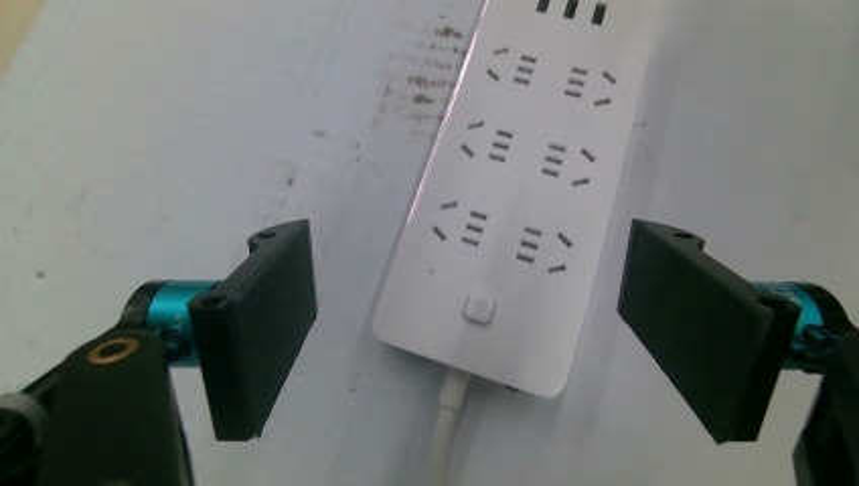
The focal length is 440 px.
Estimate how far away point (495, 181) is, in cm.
20.1
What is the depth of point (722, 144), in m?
0.226
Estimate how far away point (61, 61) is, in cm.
27.3
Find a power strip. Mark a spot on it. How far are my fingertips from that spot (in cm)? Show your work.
Where the fingertips would meet: pixel (467, 272), depth ~ 11.4 cm
Power strip: pixel (517, 191), depth ~ 19.9 cm
Ahead = object depth - fingertip depth = 19.9 - 11.4 = 8.5 cm
Right of the fingertips ~ 3.0 cm
Down from the fingertips ~ -3.1 cm
Total distance = sqrt(ahead**2 + right**2 + down**2) = sqrt(8.5**2 + 3.0**2 + (-3.1)**2) = 9.5 cm
